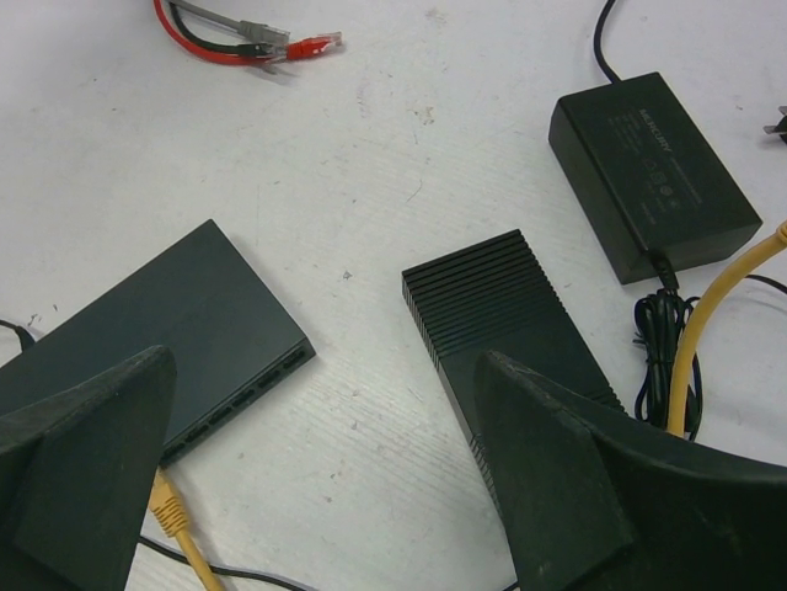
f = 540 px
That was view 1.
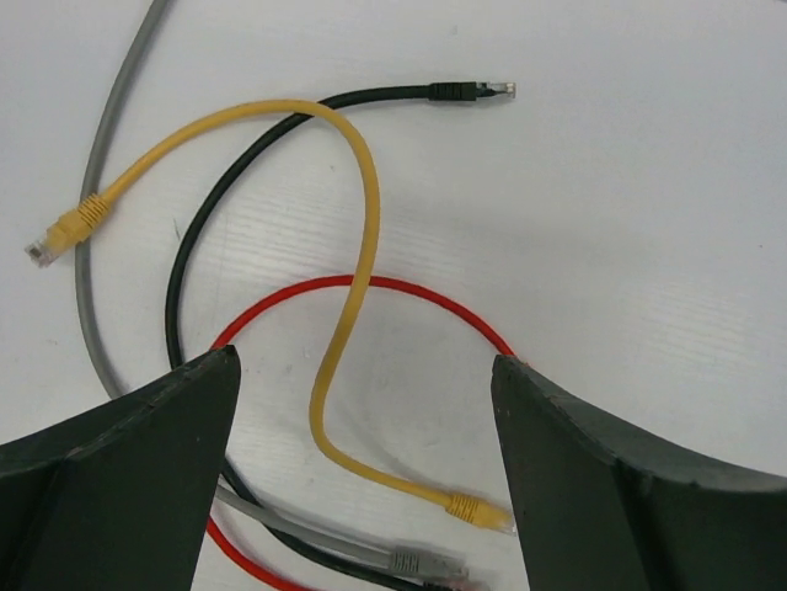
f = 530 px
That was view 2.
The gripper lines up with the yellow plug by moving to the left.
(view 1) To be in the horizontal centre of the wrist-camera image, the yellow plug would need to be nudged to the right.
